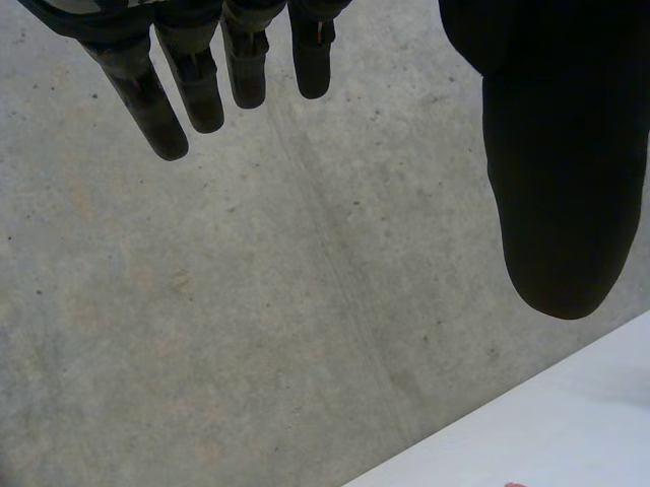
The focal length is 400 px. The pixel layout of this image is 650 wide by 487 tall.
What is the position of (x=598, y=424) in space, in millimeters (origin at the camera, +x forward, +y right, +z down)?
(527, 364, 237)

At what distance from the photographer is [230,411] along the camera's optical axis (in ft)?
2.057

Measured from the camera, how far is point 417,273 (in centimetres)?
72.6

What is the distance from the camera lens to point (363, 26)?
767 millimetres

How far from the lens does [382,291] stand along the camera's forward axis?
0.707 m

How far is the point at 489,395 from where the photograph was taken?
2.373 feet

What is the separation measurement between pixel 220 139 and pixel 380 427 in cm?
56.2

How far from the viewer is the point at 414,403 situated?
0.693m

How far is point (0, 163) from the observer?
23.74 inches

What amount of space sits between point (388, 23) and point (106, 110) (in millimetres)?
545

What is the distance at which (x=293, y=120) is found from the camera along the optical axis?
0.712 metres

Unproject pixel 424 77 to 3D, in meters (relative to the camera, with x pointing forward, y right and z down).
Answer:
(0.781, 0.193, -0.334)

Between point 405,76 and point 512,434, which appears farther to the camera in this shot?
point 405,76

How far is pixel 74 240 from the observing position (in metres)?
0.612

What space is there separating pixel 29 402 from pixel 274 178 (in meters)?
0.499

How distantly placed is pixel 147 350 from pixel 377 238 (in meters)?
0.420

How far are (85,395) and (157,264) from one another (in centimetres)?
21.8

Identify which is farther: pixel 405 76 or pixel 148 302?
pixel 405 76

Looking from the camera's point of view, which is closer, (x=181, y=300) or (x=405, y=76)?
(x=181, y=300)

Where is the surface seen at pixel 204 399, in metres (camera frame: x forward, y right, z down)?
(0.622, -0.190, 0.239)

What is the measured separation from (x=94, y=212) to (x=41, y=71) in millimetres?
245
